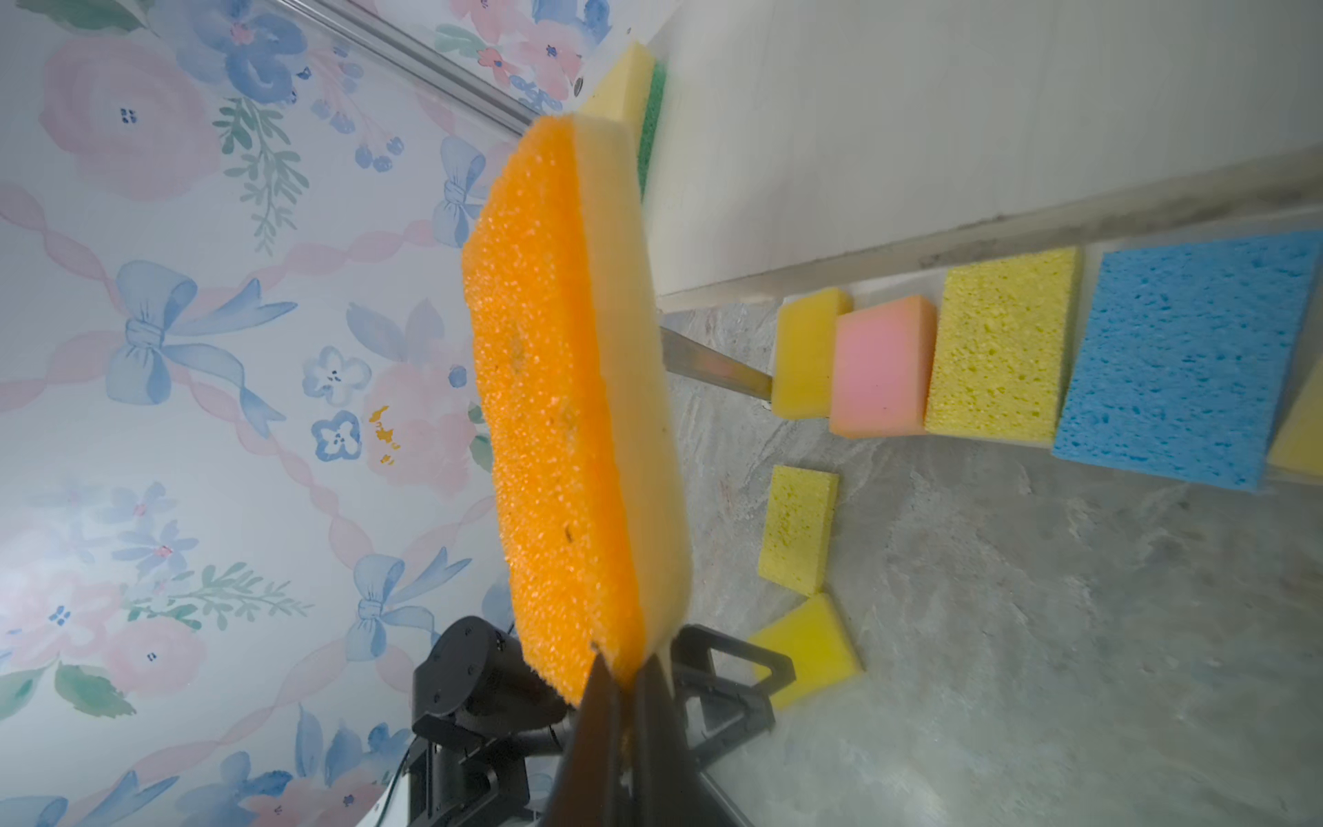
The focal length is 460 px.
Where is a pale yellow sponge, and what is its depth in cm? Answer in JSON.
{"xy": [798, 528], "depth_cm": 49.9}
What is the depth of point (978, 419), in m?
0.321
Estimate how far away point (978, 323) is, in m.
0.333
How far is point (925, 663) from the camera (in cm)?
38.7
